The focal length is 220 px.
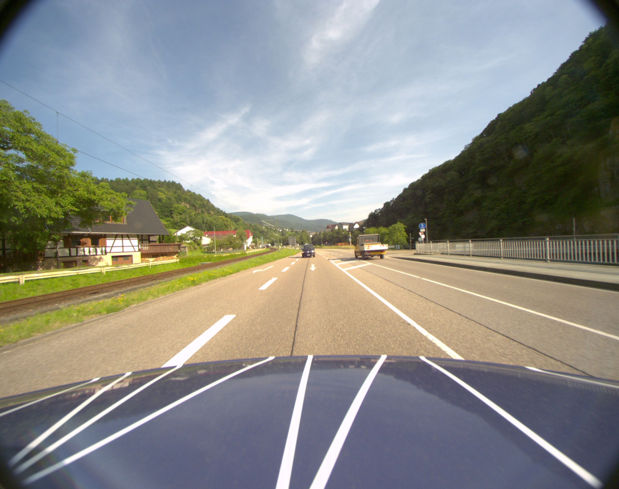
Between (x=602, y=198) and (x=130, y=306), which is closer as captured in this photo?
(x=130, y=306)

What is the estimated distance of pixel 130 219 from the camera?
28.9m

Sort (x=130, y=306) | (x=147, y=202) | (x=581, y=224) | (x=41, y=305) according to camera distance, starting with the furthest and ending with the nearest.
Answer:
(x=581, y=224)
(x=147, y=202)
(x=41, y=305)
(x=130, y=306)

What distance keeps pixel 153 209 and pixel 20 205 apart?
2025 cm

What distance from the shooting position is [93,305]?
6661mm

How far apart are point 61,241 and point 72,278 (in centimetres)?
1354

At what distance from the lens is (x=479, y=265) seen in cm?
1162

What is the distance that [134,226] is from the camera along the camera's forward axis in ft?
93.4

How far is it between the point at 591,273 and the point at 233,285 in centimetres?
1386

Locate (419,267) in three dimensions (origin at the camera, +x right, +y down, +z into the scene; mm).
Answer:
(6667, 1276, 13257)

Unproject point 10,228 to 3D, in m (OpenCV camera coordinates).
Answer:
(-22.32, -1.38, 16.14)

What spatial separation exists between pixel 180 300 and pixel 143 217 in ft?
100

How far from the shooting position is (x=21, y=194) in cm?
1434

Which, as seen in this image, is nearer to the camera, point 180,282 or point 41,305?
point 41,305

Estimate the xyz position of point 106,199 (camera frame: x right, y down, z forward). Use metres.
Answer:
(-17.32, -4.02, 18.45)

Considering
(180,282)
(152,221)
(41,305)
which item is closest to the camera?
(41,305)

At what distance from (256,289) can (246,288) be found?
590 mm

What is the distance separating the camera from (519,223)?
7788 centimetres

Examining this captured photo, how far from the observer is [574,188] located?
68.4 metres

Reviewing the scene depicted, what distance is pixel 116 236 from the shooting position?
26411 millimetres

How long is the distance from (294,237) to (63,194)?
52.7 metres

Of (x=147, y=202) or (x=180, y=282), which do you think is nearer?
(x=180, y=282)

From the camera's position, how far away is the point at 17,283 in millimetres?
10381
